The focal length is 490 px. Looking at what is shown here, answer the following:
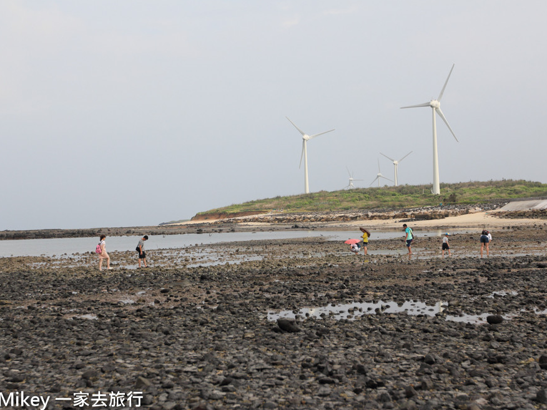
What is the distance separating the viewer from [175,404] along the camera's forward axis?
7.86 meters

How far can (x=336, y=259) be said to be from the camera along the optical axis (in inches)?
1135

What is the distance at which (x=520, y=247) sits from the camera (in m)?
31.0

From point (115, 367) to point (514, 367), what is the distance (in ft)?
25.1

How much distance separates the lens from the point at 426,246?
3499cm

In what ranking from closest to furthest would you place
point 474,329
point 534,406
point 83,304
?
1. point 534,406
2. point 474,329
3. point 83,304

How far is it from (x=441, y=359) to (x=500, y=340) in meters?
2.00

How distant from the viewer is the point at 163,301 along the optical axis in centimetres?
1741

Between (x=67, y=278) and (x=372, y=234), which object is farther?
(x=372, y=234)

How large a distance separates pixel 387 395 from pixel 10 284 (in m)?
21.2

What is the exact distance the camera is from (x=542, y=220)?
2065 inches

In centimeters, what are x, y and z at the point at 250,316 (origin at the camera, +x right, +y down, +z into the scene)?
(-67, 328, 1433)

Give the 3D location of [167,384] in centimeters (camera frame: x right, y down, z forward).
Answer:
(-190, 321, 870)

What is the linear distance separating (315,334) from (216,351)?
249cm

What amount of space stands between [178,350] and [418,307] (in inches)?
294

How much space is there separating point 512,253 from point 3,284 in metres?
27.1

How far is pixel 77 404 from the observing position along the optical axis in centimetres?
797

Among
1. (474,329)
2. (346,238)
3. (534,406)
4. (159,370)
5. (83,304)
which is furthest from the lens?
(346,238)

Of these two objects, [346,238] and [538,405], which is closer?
[538,405]

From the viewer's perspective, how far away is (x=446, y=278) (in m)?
19.8

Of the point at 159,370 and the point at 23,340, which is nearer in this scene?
the point at 159,370

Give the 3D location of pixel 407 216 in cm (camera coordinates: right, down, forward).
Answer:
(1991, 169, 7239)

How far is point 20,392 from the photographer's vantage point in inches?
337
